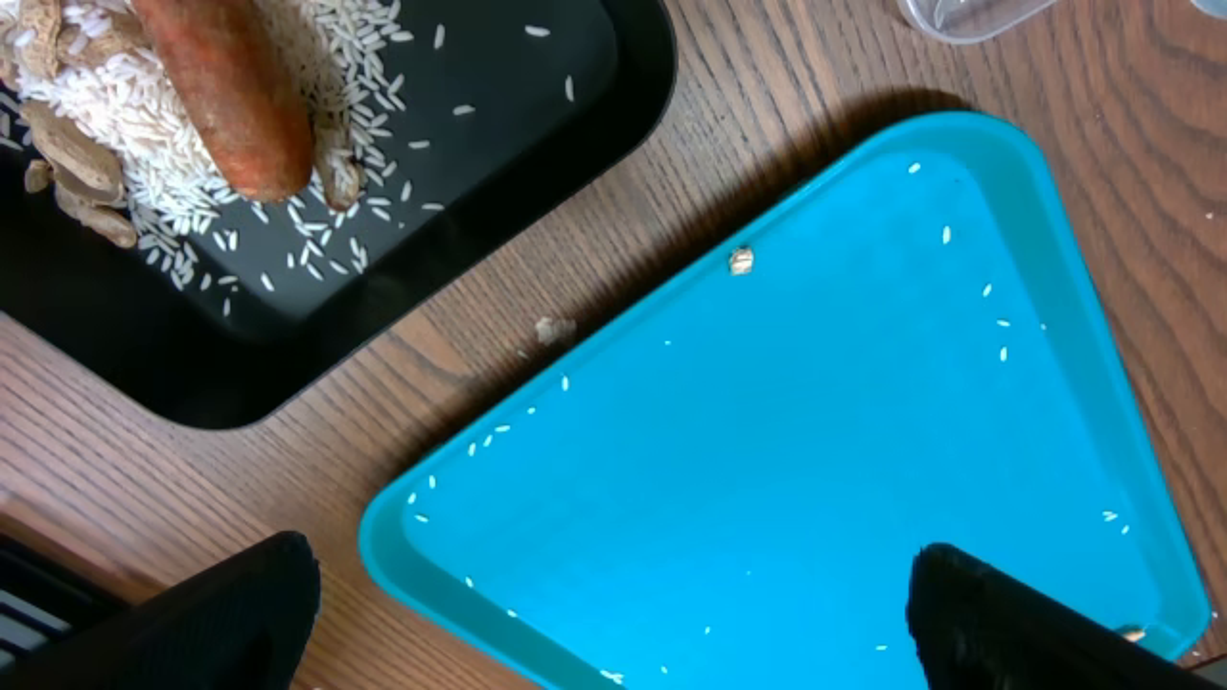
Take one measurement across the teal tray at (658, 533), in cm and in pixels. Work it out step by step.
Physical span ≈ 31.3 cm
Edges: (429, 615), (1117, 360)
Span in pixels = sqrt((1117 - 429)^2 + (615 - 360)^2) = 734 px
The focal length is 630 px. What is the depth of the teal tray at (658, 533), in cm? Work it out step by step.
Distance = focal length * physical span / span in pixels = 630 * 31.3 / 734 = 26.9 cm
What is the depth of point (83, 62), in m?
0.160
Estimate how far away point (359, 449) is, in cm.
25.3
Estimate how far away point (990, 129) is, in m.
0.193
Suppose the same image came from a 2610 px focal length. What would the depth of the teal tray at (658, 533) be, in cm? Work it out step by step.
Distance = focal length * physical span / span in pixels = 2610 * 31.3 / 734 = 111.3 cm
